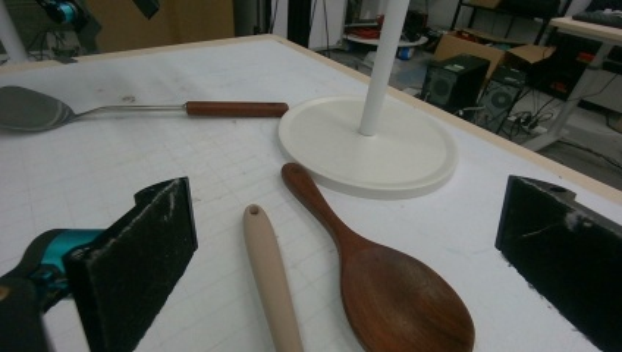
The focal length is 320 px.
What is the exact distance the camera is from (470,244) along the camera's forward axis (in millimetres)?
262

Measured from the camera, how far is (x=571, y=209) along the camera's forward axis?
65 millimetres

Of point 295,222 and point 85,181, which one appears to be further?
point 85,181

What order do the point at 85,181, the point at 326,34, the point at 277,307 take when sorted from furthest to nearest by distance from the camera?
the point at 326,34, the point at 85,181, the point at 277,307

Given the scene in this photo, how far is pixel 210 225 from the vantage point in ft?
0.85

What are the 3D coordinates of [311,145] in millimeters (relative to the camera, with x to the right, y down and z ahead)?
(0, -31, 344)

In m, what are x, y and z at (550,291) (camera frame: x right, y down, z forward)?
(0.053, 0.026, 0.070)

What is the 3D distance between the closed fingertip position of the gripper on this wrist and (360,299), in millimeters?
115

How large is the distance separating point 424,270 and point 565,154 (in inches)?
75.38

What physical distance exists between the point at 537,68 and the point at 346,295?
2610 mm

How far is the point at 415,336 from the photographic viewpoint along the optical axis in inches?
7.21

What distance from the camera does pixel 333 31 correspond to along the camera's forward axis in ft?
7.92

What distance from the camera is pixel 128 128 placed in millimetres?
367

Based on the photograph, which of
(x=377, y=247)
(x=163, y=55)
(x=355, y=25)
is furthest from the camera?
(x=355, y=25)

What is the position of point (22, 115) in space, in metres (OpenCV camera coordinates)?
(-0.321, -0.067, 0.352)

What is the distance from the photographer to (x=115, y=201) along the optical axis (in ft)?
0.89

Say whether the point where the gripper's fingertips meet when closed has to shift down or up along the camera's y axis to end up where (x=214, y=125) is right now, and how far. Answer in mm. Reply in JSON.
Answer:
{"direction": "up", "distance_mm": 67}

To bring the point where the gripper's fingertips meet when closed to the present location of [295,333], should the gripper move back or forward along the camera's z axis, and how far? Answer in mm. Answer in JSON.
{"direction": "forward", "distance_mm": 66}

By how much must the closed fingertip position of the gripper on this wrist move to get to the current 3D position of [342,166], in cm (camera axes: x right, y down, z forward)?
(2.2, -1.5, 20.5)

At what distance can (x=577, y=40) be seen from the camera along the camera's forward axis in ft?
7.00

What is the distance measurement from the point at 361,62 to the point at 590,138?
158.5cm

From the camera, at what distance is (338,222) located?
25.4 centimetres

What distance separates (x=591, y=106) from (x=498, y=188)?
2542 mm

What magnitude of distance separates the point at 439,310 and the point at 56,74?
0.59 metres

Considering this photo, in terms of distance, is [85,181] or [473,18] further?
[473,18]

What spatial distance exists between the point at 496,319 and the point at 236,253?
185 mm

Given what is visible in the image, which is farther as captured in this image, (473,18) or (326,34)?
(473,18)
